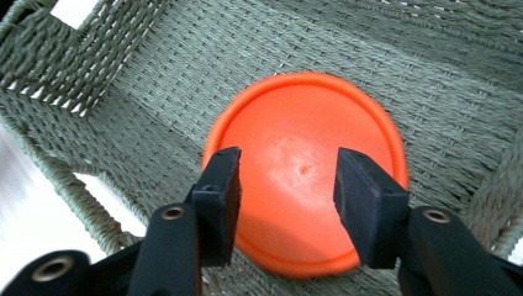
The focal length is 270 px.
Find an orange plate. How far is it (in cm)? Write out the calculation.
Pixel: (302, 114)
Opposite edges: (248, 255), (353, 85)
Size in the image = sqrt((353 - 248)^2 + (255 - 85)^2) = 200 px
Physical size: about 15.1 cm
Depth = focal length * physical size / size in the image = 270 * 15.1 / 200 = 20.4 cm
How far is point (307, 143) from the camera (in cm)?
21.0
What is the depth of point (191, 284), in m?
0.048
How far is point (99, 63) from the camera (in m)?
0.306
